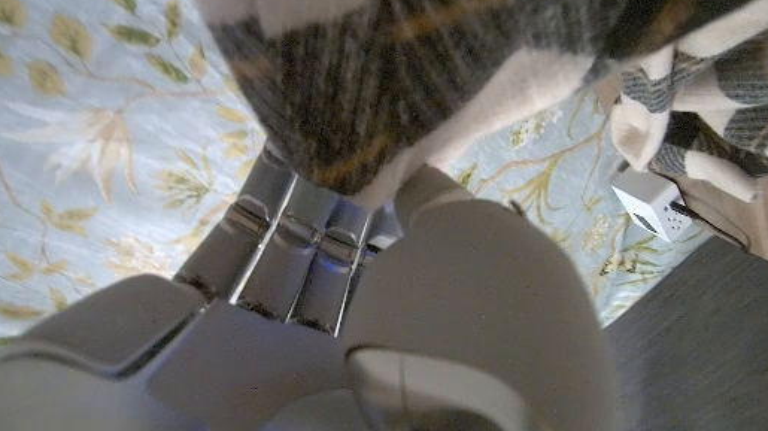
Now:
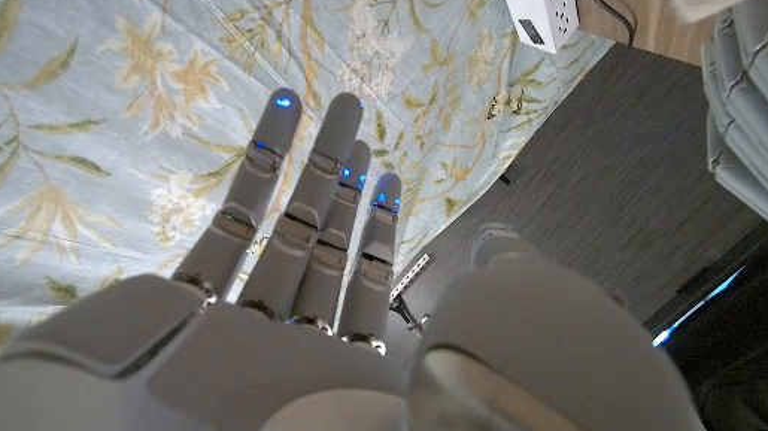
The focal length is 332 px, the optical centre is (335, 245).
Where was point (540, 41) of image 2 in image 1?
[652, 229]
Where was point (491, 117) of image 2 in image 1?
[604, 273]
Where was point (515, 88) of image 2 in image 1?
[629, 253]
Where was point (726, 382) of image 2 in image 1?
out of view
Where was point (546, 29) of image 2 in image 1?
[659, 226]
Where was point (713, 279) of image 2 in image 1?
out of view
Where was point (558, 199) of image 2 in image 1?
[686, 327]
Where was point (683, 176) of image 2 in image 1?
out of view
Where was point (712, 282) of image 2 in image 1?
out of view
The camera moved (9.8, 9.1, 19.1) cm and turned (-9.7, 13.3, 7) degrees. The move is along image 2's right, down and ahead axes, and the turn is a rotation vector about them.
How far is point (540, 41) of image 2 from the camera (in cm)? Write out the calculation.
Same point in image 1: (652, 229)
Lens distortion: small, but non-square pixels can throw off triangulation
Estimated depth ≈ 50.7 cm
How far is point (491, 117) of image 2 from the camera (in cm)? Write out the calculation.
Same point in image 1: (604, 273)
Lens distortion: small, but non-square pixels can throw off triangulation
Estimated depth ≈ 63.1 cm
